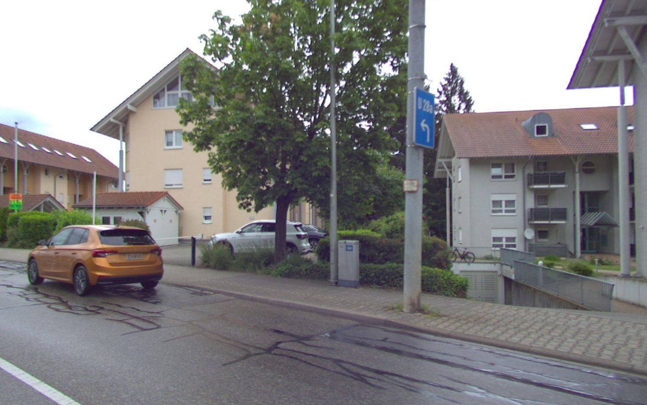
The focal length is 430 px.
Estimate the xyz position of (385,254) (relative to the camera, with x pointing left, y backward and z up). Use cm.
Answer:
(-174, -1243, -144)

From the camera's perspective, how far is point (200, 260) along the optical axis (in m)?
13.6

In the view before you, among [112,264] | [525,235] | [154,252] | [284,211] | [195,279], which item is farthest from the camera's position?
[525,235]

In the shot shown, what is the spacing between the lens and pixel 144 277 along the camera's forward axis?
8.16 meters

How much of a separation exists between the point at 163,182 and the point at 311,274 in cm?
2257

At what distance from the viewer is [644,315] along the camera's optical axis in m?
14.1

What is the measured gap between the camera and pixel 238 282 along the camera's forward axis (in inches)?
416

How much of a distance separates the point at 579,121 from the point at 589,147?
208 inches

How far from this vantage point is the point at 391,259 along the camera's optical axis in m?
11.8

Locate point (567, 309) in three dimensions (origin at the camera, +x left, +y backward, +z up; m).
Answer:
(-8.99, -16.77, -3.85)

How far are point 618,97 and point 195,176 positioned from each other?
79.1 ft

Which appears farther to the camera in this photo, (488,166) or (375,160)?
(488,166)

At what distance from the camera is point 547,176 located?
35.6 metres

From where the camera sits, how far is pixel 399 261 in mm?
11704

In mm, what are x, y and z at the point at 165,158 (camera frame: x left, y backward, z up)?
(11402, -30655, 3099)

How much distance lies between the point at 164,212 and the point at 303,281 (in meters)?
19.2

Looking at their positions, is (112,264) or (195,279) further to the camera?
(195,279)

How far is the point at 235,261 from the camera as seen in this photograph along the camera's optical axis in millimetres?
12919

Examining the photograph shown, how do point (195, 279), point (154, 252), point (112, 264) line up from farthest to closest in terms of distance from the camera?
point (195, 279), point (154, 252), point (112, 264)

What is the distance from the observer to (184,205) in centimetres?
3032

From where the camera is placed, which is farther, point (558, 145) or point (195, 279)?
point (558, 145)

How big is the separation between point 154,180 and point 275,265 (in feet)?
69.4

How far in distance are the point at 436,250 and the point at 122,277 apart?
7699 mm
